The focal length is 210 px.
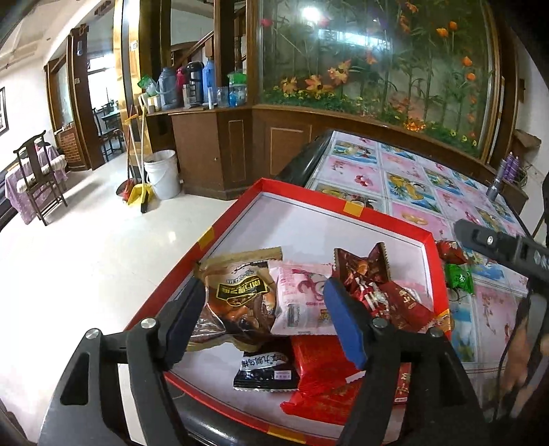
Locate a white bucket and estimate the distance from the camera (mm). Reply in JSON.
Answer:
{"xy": [161, 173], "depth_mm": 1587}

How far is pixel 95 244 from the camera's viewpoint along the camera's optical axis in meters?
1.287

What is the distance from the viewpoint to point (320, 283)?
0.143 meters

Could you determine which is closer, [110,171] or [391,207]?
[391,207]

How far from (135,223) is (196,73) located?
1311 millimetres

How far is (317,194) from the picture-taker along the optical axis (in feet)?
0.909

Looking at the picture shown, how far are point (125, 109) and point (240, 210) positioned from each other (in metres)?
2.119

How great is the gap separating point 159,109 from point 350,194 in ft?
5.605

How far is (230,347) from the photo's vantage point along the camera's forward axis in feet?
0.479

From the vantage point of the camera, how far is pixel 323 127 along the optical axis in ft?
4.060

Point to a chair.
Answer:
(37, 178)

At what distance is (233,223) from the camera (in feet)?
0.821

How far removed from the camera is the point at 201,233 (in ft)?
4.650

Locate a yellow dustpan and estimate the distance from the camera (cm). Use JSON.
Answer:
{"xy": [138, 194], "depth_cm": 173.1}

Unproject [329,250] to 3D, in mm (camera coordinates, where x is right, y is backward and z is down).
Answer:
(75, -234, 30)

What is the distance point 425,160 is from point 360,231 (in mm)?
559

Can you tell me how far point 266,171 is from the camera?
159.2 cm

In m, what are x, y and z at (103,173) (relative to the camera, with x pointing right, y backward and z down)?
(-2.295, -2.326, -0.729)

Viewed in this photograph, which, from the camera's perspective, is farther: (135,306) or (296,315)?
(135,306)

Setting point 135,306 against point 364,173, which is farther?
point 135,306

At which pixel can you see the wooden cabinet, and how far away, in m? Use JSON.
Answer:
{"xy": [206, 148], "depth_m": 1.450}
